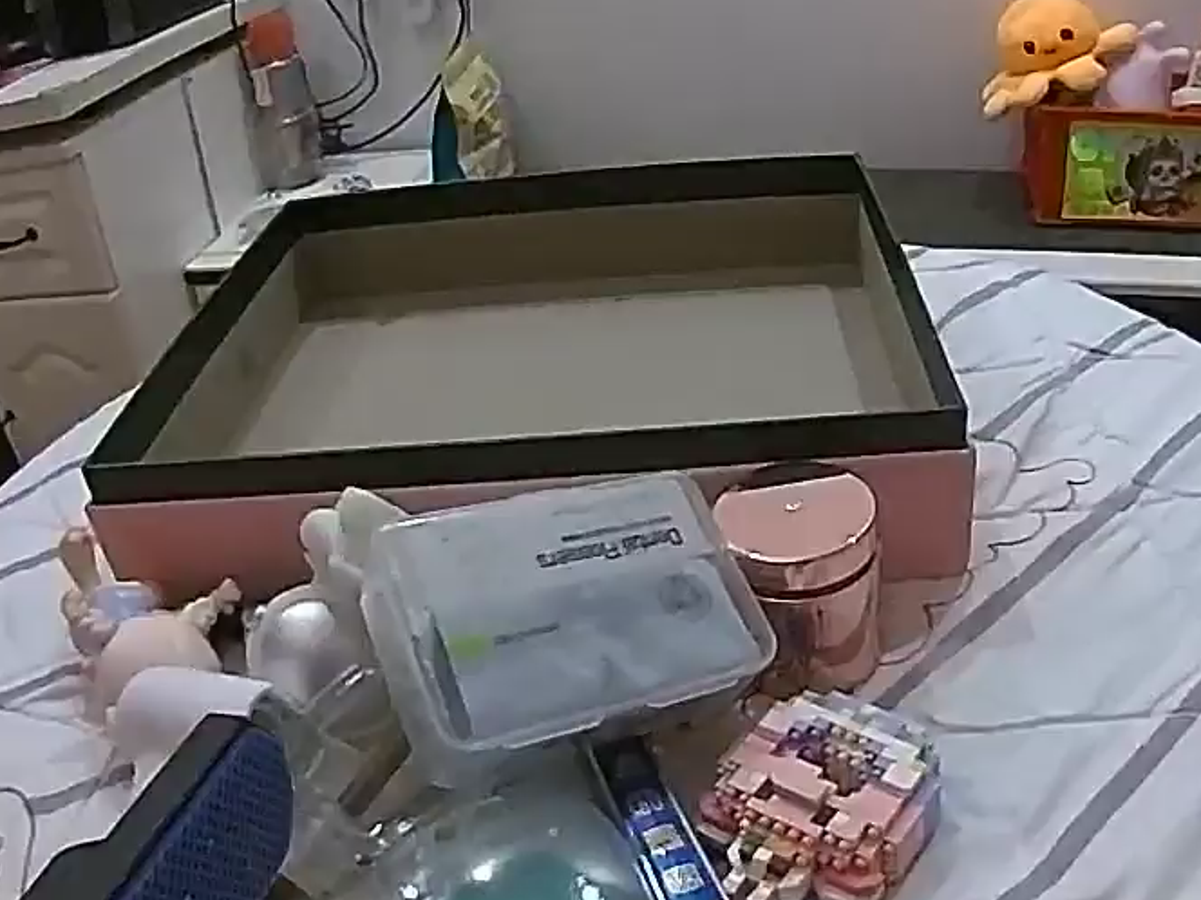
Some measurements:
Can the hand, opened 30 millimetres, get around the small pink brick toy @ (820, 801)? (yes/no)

No

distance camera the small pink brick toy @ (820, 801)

~24.5 centimetres

